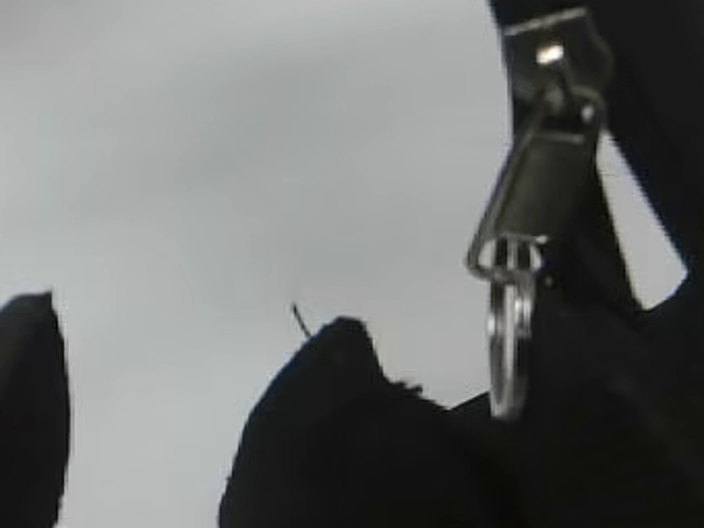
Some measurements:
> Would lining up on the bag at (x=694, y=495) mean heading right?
Yes
